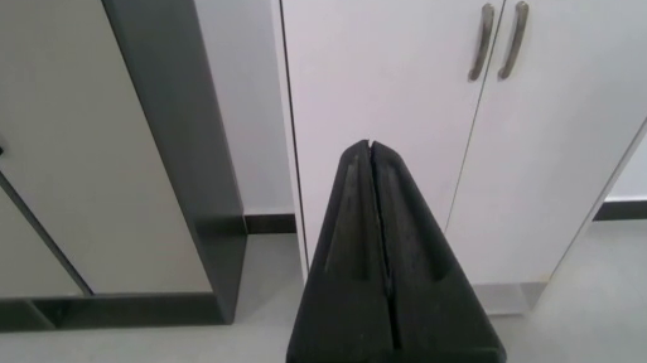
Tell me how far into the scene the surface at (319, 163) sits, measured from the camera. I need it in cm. 58.6
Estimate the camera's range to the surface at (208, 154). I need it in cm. 76.9
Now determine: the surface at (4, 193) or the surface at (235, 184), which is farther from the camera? surface at (235, 184)
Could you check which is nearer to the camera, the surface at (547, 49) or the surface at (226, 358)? surface at (547, 49)
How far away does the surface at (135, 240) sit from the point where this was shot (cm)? 69.8
